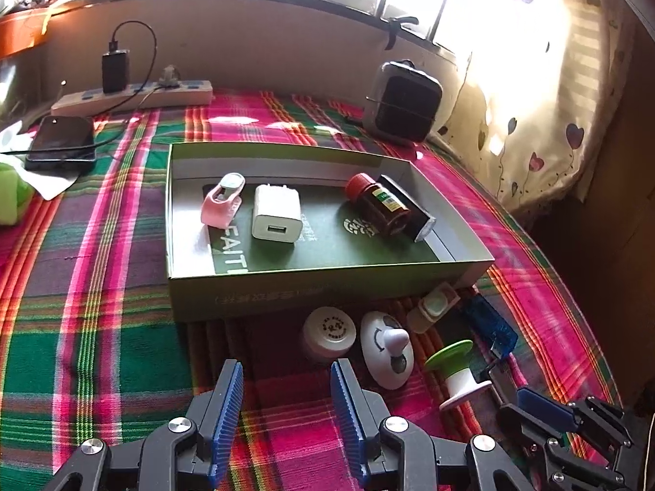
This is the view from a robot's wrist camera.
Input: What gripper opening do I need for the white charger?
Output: ~0.032 m
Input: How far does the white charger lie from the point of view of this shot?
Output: ~0.196 m
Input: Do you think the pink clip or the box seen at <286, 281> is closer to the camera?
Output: The box
